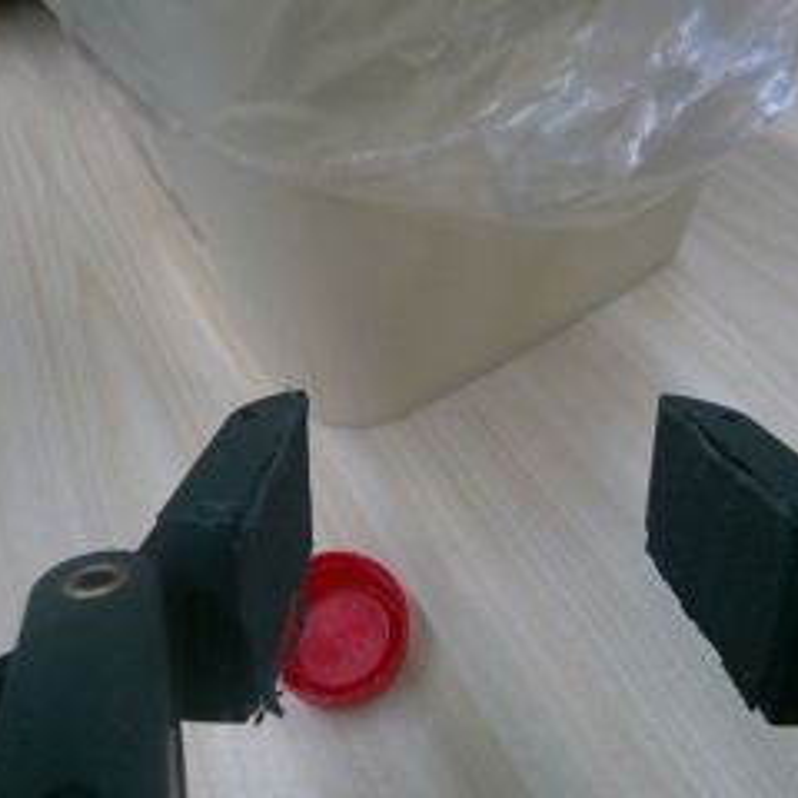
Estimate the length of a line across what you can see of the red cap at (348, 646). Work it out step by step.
True size: about 3.2 cm
Endpoints: (334, 707), (370, 558)
Size in pixels = sqrt((370 - 334)^2 + (707 - 558)^2) = 153 px
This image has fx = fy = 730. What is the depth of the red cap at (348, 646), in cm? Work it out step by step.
Distance = focal length * true size / size in pixels = 730 * 3.2 / 153 = 15.3 cm
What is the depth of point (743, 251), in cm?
22.7
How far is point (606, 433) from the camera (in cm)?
19.2
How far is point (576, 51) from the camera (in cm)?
12.3
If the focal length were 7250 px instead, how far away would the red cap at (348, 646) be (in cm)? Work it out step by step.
Distance = focal length * true size / size in pixels = 7250 * 3.2 / 153 = 151.6 cm
